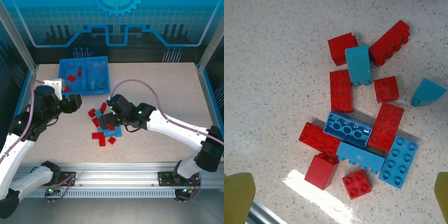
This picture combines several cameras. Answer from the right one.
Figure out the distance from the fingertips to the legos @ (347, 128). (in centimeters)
17 cm.
